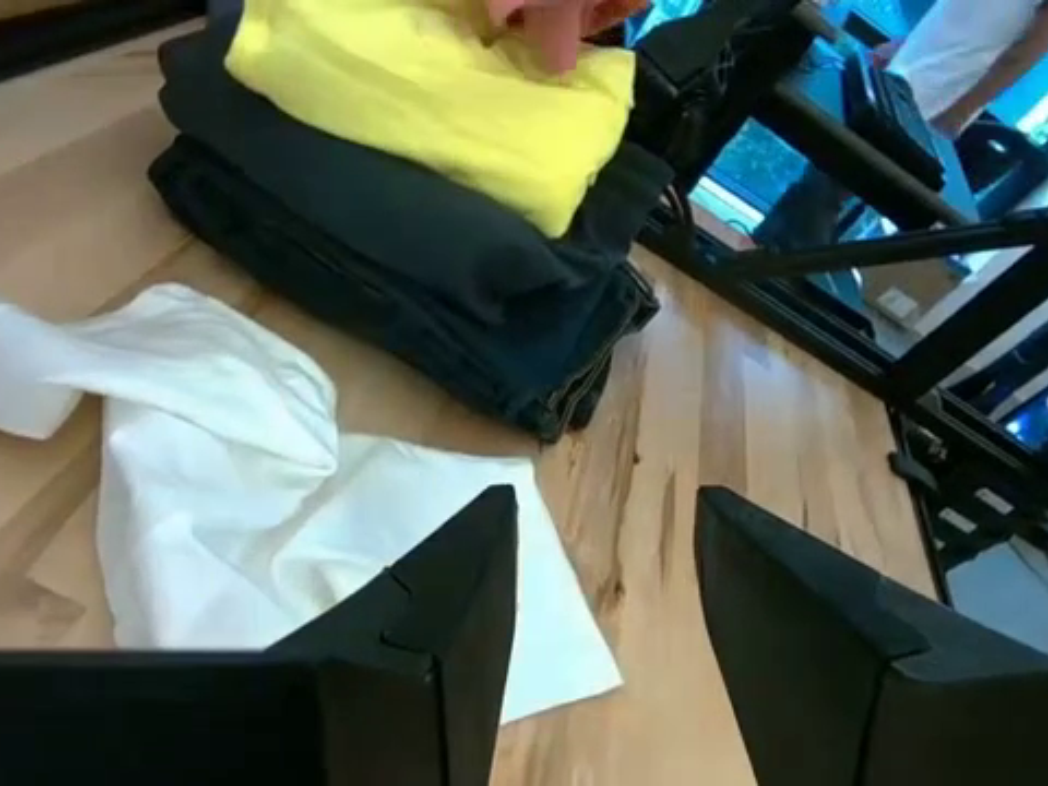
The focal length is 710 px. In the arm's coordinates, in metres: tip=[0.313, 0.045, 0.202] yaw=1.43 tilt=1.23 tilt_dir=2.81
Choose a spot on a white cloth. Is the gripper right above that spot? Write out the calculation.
White cloth: pixel (258, 509)
Where the gripper would land: below the image
Error right in the image ≈ -0.045 m
Error up in the image ≈ 0.101 m
Image right, in the arm's axes = (cos(yaw), sin(yaw)) = (cos(1.43), sin(1.43)) = (0.140, 0.990)
Image up, in the arm's axes = (-sin(yaw), cos(yaw)) = (-0.990, 0.140)
Move = error right * image right + error up * image up = -0.045 * (0.140, 0.990) + 0.101 * (-0.990, 0.140) = (-0.106, -0.030) m
Goal = tip + move = (0.313, 0.045) + (-0.106, -0.030) = (0.207, 0.015) m
Length of the move = sqrt((-0.106)^2 + (-0.030)^2) = 0.110 m
Lined up (within 0.02 m)? 0.110 >= 0.02, so no
